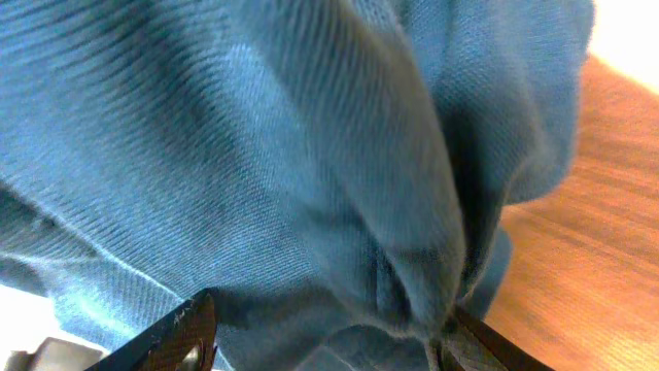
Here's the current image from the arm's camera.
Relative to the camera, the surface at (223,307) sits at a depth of 0.094m.
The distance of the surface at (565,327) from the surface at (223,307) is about 0.180m.
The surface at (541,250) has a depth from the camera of 0.198m.
